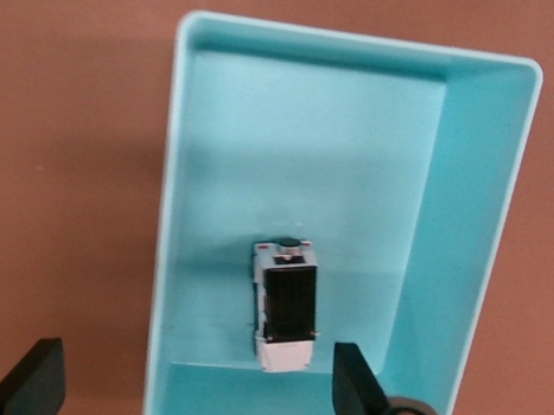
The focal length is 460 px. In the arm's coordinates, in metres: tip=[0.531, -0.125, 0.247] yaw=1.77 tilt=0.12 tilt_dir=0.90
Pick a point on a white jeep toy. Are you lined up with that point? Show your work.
White jeep toy: pixel (285, 306)
Going straight down, the gripper lands at: (197, 197)
Gap right in the picture: about 0.070 m
Gap up in the picture: about -0.082 m
Picture right, in the arm's axes = (cos(yaw), sin(yaw)) = (cos(1.77), sin(1.77)) = (-0.198, 0.980)
Picture up, in the arm's axes = (-sin(yaw), cos(yaw)) = (-0.980, -0.198)
Move = gap right * picture right + gap up * picture up = 0.070 * (-0.198, 0.980) + (-0.082) * (-0.980, -0.198) = (0.067, 0.085) m
New position = tip + move = (0.531, -0.125) + (0.067, 0.085) = (0.598, -0.040) m
Distance to move = sqrt(0.067^2 + 0.085^2) = 0.108 m
Lined up (within 0.02 m)? 0.108 >= 0.02, so no
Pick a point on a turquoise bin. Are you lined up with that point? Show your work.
Turquoise bin: pixel (174, 197)
Going straight down, the gripper lands at: (197, 197)
Gap right in the picture: about -0.016 m
Gap up in the picture: about 0.017 m
Picture right, in the arm's axes = (cos(yaw), sin(yaw)) = (cos(1.77), sin(1.77)) = (-0.198, 0.980)
Picture up, in the arm's axes = (-sin(yaw), cos(yaw)) = (-0.980, -0.198)
Move = gap right * picture right + gap up * picture up = -0.016 * (-0.198, 0.980) + 0.017 * (-0.980, -0.198) = (-0.013, -0.019) m
New position = tip + move = (0.531, -0.125) + (-0.013, -0.019) = (0.518, -0.144) m
Distance to move = sqrt((-0.013)^2 + (-0.019)^2) = 0.023 m
Lined up (within 0.02 m)? 0.023 >= 0.02, so no
